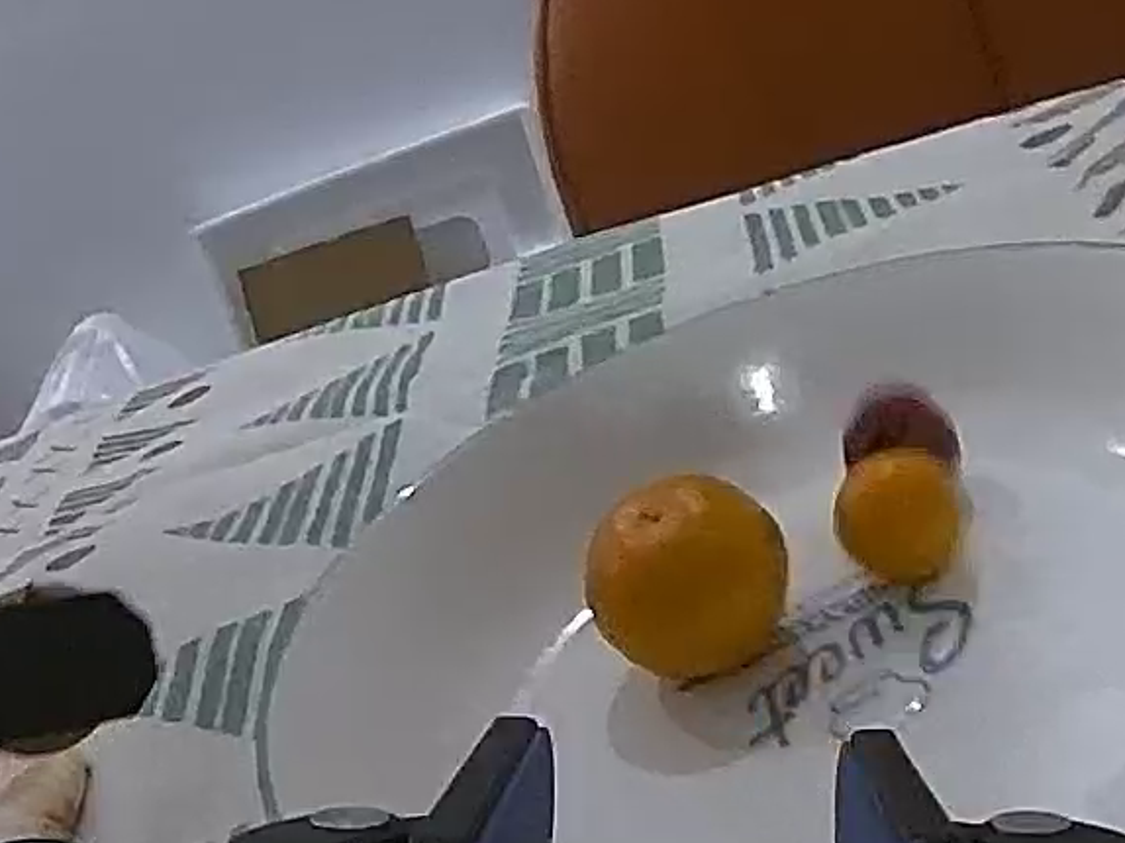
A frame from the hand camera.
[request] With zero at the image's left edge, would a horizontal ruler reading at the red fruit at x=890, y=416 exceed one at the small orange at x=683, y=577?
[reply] yes
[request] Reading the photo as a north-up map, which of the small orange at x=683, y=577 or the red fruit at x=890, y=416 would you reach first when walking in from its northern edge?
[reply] the red fruit
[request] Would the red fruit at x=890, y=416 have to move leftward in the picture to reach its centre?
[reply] yes
